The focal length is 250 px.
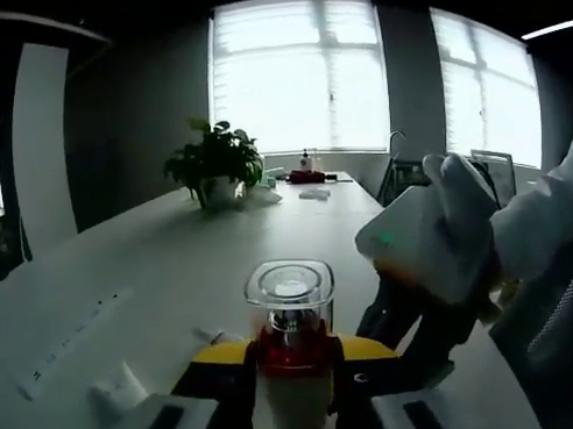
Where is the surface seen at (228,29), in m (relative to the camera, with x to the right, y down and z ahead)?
(-0.648, -2.054, 2.099)

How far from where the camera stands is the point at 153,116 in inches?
94.02

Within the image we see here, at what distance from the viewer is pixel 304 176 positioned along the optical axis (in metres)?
1.399

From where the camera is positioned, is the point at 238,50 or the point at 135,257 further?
the point at 238,50

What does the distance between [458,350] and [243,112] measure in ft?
8.335

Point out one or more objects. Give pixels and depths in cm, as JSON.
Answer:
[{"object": "worktop", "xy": [149, 261], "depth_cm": 50.1}]

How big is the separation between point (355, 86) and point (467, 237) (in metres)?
2.481

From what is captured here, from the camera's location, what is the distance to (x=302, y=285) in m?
0.107

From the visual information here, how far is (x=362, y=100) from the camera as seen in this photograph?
2163 mm

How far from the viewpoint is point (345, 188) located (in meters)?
1.170

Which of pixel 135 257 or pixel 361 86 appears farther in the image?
pixel 361 86

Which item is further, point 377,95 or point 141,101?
point 141,101

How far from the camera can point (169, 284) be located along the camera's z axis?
0.405m

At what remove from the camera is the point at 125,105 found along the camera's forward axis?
2.384 m

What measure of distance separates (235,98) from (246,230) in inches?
83.11

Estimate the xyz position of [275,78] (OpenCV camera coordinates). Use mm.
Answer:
(-119, -1378, 2215)

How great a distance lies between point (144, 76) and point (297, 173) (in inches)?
96.71

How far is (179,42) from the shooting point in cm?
212.9
